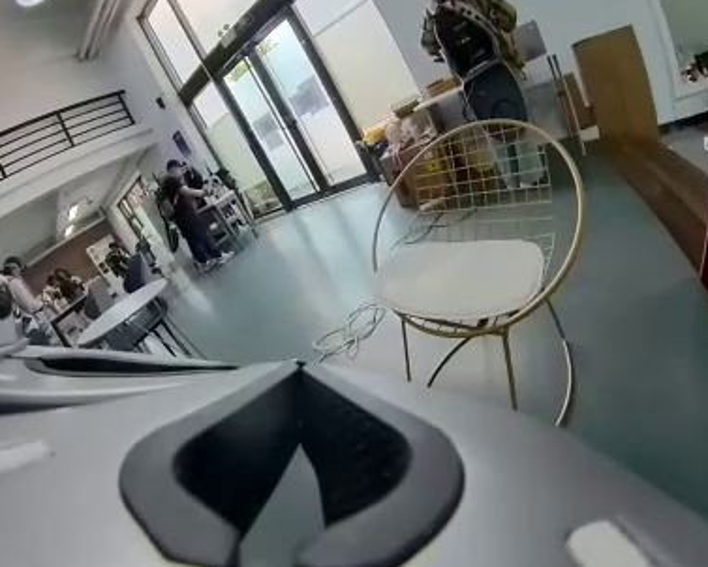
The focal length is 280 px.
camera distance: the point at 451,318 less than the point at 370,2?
yep

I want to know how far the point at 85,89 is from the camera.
2.92 meters

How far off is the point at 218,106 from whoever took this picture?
3.44 meters

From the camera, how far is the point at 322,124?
3.16 meters

